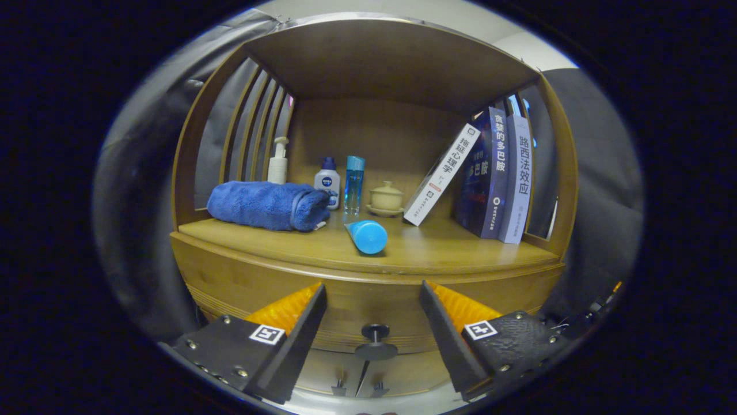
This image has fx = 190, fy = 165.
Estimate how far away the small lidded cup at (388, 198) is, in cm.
39.8
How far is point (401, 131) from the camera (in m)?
0.458
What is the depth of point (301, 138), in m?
0.458
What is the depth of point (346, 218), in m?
0.347
